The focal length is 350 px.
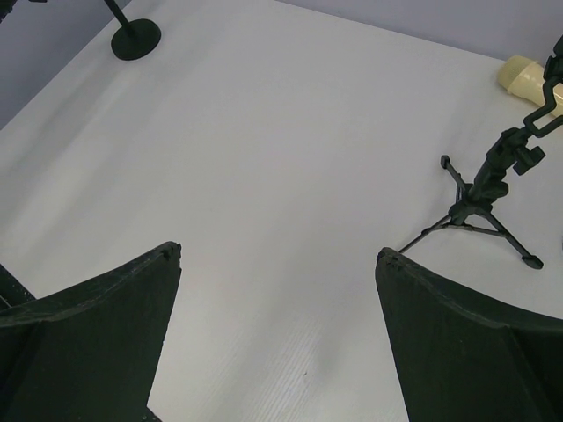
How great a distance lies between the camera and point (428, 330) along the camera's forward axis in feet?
0.309

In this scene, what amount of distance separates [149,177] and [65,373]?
0.545 metres

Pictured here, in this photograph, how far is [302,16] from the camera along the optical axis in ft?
2.203

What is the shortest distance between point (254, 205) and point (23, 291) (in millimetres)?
395

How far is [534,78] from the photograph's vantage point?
47.0 cm

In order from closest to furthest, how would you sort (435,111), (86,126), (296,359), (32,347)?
(32,347), (296,359), (435,111), (86,126)

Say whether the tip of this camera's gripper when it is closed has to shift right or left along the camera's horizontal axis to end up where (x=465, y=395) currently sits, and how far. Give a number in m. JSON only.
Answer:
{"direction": "right", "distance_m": 0.044}

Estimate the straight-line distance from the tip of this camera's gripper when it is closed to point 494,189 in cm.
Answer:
25.1

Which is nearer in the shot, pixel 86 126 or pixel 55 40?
pixel 86 126

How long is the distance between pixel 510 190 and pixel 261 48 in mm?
488

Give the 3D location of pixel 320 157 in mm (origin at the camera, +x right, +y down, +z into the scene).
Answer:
(58, -81, 530)

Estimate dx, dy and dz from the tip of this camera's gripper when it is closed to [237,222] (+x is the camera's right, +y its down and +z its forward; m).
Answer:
(-0.064, 0.000, 0.362)

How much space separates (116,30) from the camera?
30.25 inches

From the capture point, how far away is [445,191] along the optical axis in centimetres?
47.1

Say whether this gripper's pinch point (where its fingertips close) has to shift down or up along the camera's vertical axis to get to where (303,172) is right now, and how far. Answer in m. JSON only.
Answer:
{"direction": "up", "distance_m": 0.076}

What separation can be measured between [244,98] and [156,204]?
24.1 centimetres

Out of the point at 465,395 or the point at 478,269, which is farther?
the point at 478,269

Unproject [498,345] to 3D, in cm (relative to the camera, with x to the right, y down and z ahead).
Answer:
(4.1, 2.5, 6.4)

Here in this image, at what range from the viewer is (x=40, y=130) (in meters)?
0.680

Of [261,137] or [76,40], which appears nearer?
[261,137]

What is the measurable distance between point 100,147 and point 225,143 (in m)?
0.245

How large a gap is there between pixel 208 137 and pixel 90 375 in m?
0.540

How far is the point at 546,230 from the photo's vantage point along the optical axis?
0.425m

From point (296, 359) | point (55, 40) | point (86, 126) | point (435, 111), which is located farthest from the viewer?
point (55, 40)

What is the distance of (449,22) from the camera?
54.3 centimetres

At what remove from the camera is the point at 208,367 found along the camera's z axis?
435 millimetres

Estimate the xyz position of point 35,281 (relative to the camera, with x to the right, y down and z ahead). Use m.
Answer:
(-0.390, 0.112, 0.538)
